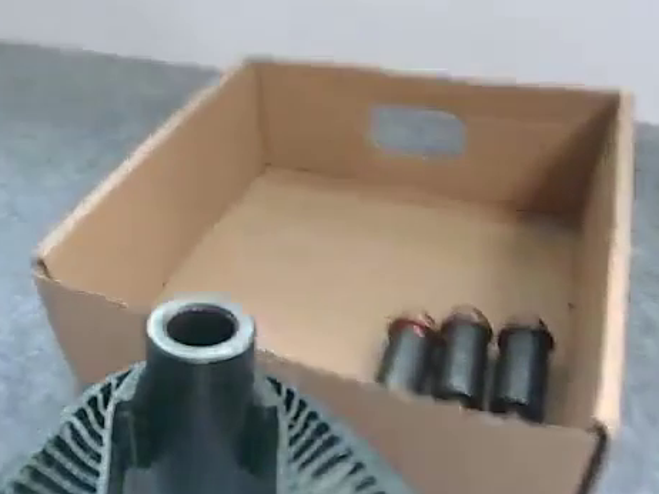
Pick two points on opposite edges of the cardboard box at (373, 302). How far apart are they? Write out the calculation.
Real size: about 19.4 cm
Opposite edges: (34, 270), (623, 327)
Size in pixels = sqrt((623 - 34)^2 + (327 - 270)^2) = 592 px
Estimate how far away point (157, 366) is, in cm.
10.6
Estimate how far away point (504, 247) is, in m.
0.33
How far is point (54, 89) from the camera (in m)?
0.53
